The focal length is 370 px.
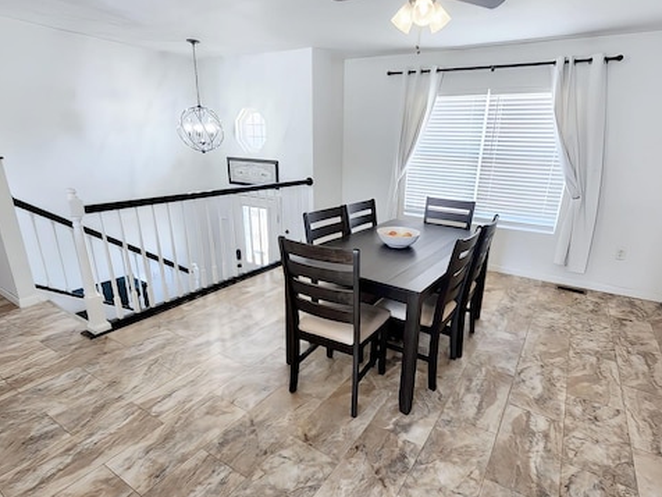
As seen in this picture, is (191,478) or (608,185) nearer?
(191,478)

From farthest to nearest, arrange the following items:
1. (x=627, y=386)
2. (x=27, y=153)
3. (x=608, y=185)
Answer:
(x=27, y=153)
(x=608, y=185)
(x=627, y=386)

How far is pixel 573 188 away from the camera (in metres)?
3.44

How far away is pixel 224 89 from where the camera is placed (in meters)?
5.30

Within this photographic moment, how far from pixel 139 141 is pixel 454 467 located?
519 cm

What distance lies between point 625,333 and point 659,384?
2.27 feet

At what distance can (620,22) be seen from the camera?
283cm

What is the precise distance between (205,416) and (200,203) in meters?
4.07

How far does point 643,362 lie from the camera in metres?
2.41

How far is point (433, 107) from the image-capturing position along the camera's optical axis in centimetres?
417

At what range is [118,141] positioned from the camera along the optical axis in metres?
4.83

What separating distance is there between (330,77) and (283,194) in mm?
1550

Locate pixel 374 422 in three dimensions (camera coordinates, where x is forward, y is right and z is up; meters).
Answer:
(1.93, 0.24, -0.95)

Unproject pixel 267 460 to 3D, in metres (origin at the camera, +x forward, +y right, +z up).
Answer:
(1.70, -0.29, -1.00)

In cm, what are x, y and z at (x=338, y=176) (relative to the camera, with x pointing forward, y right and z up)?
(502, 12, 97)

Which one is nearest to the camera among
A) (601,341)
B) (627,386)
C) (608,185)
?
(627,386)

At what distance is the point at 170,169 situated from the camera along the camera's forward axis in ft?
17.9

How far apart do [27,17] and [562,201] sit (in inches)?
215

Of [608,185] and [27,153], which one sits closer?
[608,185]

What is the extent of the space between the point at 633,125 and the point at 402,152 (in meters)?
2.21

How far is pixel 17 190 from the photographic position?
399cm

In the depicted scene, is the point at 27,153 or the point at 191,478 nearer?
the point at 191,478

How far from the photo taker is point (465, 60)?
3.90m
